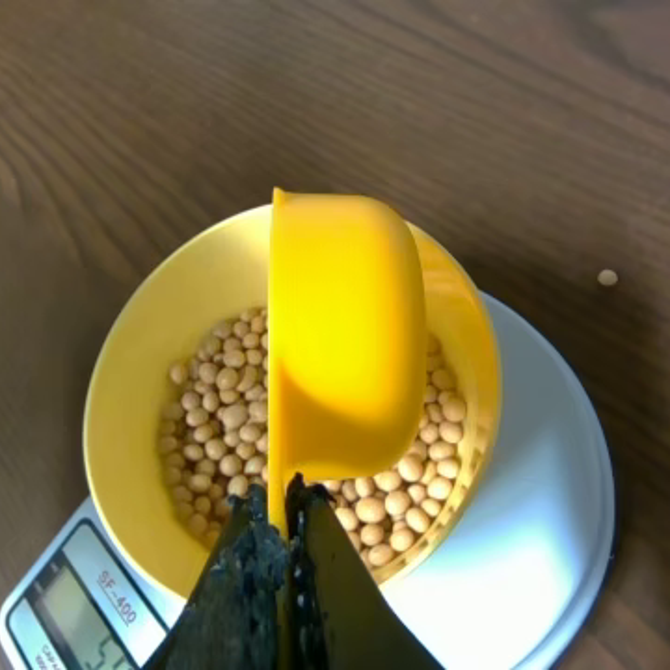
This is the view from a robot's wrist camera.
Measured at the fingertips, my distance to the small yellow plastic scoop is 36 millimetres.
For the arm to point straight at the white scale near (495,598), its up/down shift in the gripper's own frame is 63 millimetres down.
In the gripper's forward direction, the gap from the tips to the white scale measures 47 millimetres.
